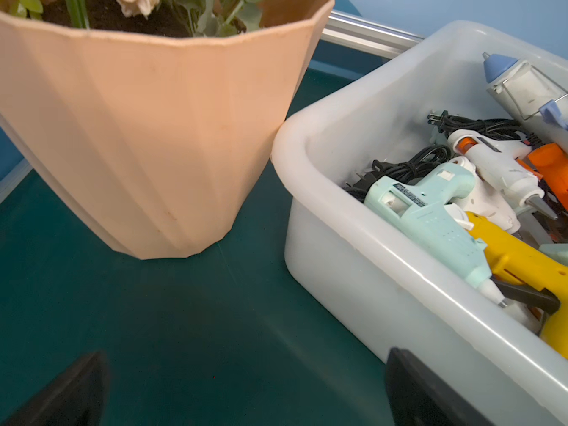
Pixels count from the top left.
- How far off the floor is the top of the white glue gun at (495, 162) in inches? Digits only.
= 2.9
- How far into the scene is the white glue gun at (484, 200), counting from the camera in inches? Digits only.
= 10.5
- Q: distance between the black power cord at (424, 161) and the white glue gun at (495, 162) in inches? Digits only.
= 2.2
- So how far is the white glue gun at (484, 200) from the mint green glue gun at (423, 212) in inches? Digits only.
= 4.5
